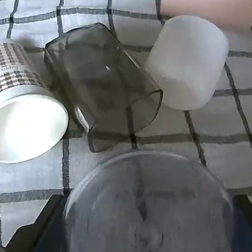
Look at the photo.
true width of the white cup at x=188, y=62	6.2 centimetres
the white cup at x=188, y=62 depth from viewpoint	21.7 centimetres
